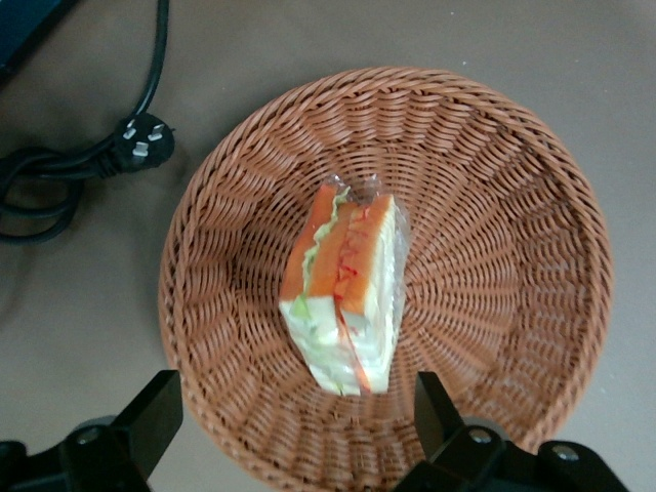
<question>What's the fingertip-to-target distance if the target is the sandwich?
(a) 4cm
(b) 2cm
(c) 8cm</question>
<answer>(a)</answer>
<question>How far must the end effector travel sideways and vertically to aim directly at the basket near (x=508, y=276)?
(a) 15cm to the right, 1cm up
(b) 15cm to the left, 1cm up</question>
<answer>(a)</answer>
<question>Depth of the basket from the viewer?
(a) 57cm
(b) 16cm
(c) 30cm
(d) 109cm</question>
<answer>(c)</answer>
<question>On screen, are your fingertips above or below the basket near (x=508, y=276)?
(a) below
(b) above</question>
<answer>(a)</answer>
